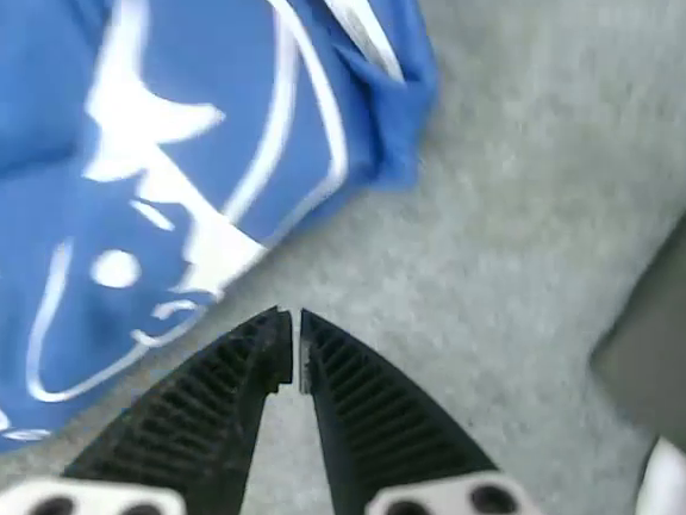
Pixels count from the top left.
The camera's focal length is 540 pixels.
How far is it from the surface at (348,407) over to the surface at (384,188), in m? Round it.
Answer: approx 0.11 m
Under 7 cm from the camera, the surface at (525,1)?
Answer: no
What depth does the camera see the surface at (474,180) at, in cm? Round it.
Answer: About 19 cm from the camera.
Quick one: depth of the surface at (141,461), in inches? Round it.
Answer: That's 3 in.
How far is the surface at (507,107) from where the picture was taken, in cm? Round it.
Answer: The depth is 18 cm.
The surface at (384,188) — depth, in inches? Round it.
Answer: The camera is 8 in from the surface at (384,188).
